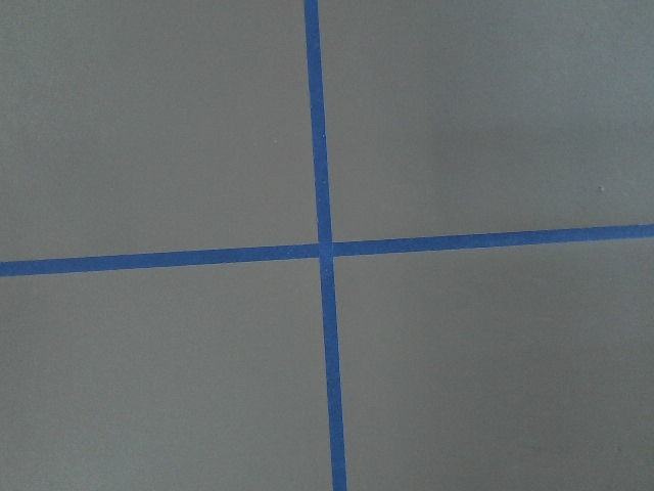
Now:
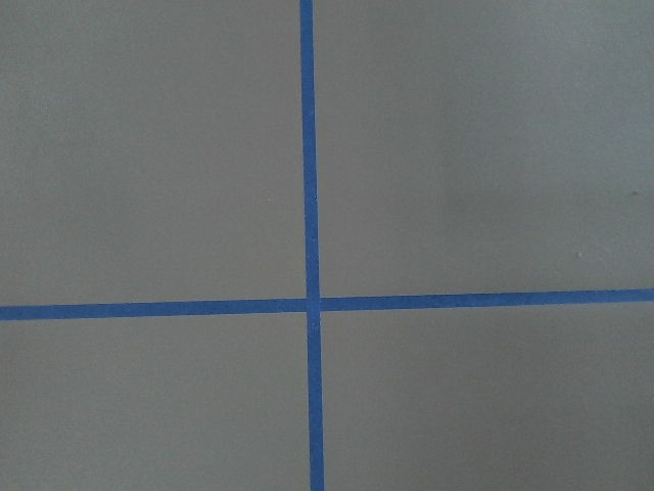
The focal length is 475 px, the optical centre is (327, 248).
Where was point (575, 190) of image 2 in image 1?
[598, 121]
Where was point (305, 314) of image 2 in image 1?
[317, 260]
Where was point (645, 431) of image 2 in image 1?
out of view
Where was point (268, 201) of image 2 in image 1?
[273, 141]
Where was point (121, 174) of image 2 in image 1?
[115, 118]
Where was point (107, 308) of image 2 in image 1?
[111, 260]
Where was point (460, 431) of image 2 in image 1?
[479, 373]
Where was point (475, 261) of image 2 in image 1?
[494, 199]
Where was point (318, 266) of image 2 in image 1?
[329, 209]
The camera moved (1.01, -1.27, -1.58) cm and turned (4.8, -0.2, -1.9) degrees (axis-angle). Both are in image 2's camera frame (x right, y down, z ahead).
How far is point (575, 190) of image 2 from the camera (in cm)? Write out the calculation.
Same point in image 1: (598, 121)
Lens distortion: small
With the camera's turn undone = (598, 121) rotated by (-4.8, 0.2, 1.9) degrees = (599, 171)
Disparity in x = 599 − 575 = 24 px
Pixels from centre = 599 − 327 = 272 px
Depth = (focal length × move right − pixels from centre × move ahead) ÷ disparity = (475 × 1.01 − 272 × (-1.58)) ÷ 24 = (479.75 − (-429.76)) ÷ 24 = 909.51 ÷ 24 = 37.9 cm
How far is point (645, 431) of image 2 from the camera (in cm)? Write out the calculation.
Same point in image 1: out of view, so can't triangulate
Estimated depth ≈ 35.9 cm
